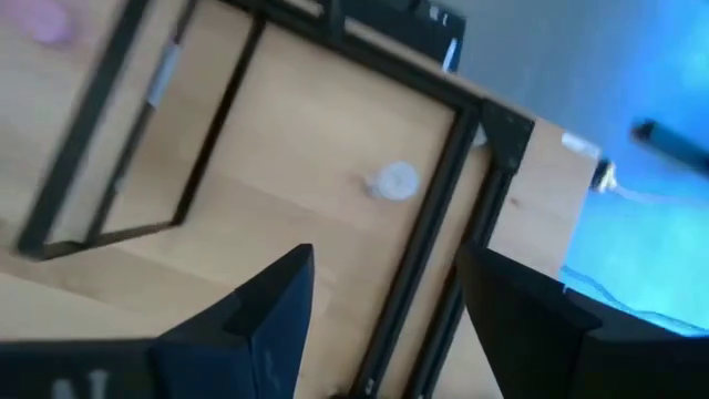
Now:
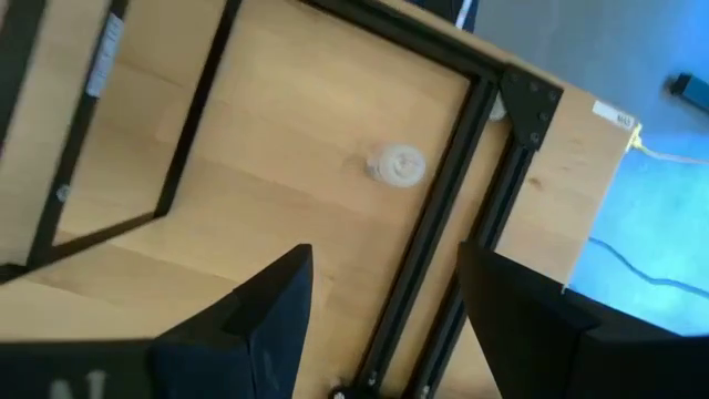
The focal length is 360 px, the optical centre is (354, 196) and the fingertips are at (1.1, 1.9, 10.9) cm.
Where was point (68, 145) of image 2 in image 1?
[129, 143]
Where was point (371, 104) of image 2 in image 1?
[369, 130]
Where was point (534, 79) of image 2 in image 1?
[508, 112]
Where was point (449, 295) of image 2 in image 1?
[441, 306]
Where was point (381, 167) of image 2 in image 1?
[378, 185]
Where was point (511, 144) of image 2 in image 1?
[492, 167]
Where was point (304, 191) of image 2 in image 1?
[307, 205]
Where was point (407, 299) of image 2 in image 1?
[401, 310]
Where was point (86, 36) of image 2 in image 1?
[153, 58]
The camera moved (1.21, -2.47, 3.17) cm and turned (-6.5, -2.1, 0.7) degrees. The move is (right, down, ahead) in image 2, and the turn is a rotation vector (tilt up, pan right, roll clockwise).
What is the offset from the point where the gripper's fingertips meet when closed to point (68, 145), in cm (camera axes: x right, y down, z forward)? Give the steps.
Same point in image 1: (129, 143)
Lens distortion: small
Without the rotation = (129, 143) rotated by (6.5, 2.1, -0.7) degrees = (141, 105)
Parallax in x = 141 - 68 = 73 px
Pixels from centre = 141 - 354 = -213 px
Depth = (focal length * move right - pixels from centre * move ahead) / parallax = (360 * 1.21 - (-213) * 3.17) / 73 = (435.6 - (-675.21)) / 73 = 1110.81 / 73 = 15.2 cm
Right of the camera: about -12.3 cm
Down from the camera: about -2.2 cm
From the fingertips = (right, down, depth) - fingertips = (-12.3, -2.2, 15.2) - (1.1, 1.9, 10.9) = (-13.4, -4.1, 4.3) cm
If I closed now, would that point be between the fingertips? no
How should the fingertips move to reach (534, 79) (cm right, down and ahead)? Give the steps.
Same point in image 1: (508, 112)
Lens distortion: small, but the point shifts too little to triangulate reliably
Depth: about 29.9 cm
Right of the camera: about 15.1 cm
Down from the camera: about -9.8 cm
From the fingertips = (right, down, depth) - fingertips = (15.1, -9.8, 29.9) - (1.1, 1.9, 10.9) = (14.0, -11.7, 19.0) cm
If I closed now, would that point be between the fingertips? no
